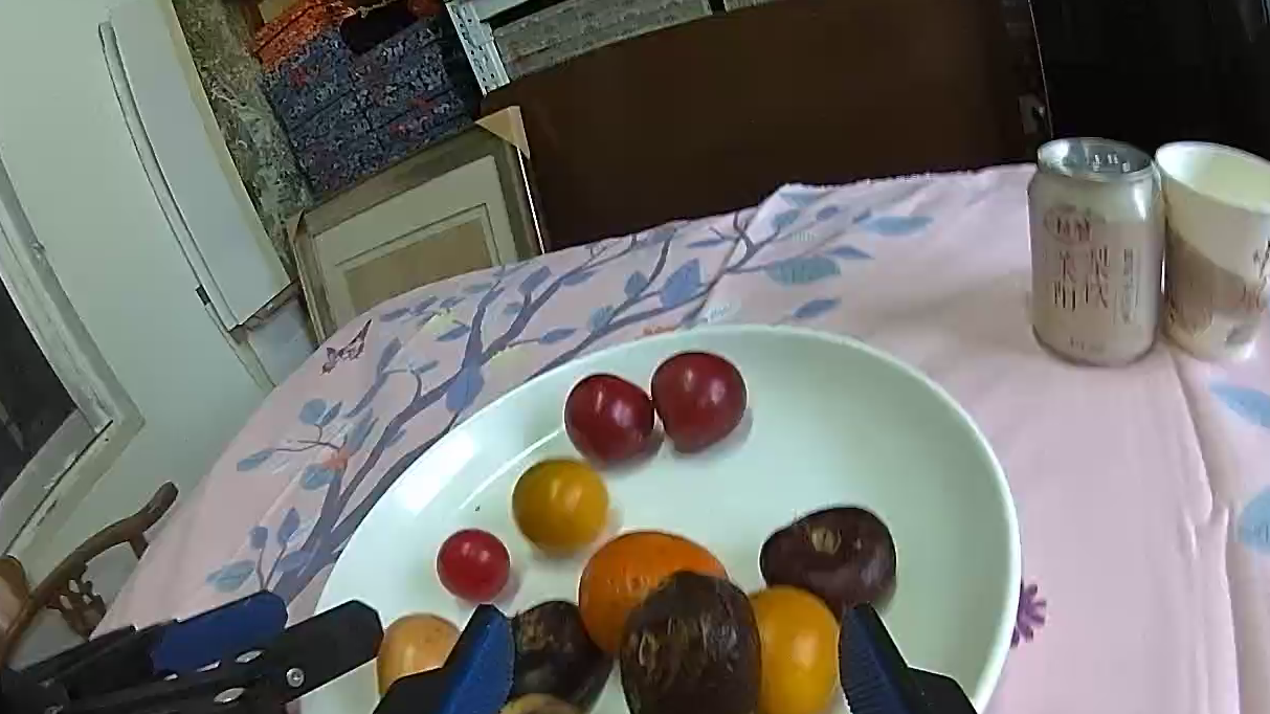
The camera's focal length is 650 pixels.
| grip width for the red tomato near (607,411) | 3.9 centimetres |
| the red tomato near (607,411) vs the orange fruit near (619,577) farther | the red tomato |
